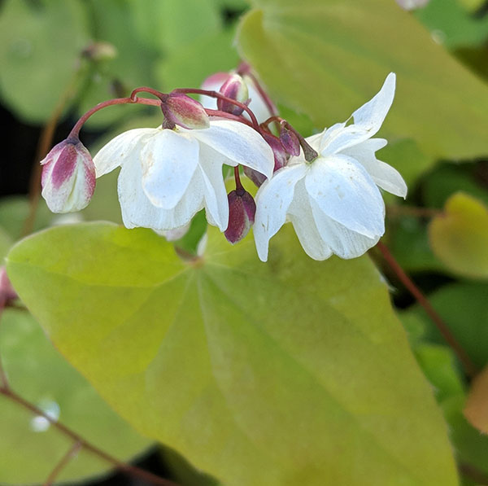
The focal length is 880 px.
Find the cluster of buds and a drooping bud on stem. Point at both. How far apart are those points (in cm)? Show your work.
Cluster of buds: at (249, 145), depth ≈ 7.7 cm
Drooping bud on stem: at (67, 177), depth ≈ 7.9 cm
Gap across the image ≈ 1.6 cm
Depth gap = 7.9 - 7.7 = 0.2 cm
Distance = √(gap across the image² + depth gap²) = √(1.6² + 0.2²) = 1.6 cm
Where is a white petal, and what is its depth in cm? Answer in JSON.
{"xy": [274, 204], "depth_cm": 7.6}
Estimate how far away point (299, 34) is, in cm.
11.5
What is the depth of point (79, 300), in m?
0.090
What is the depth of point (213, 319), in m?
0.094
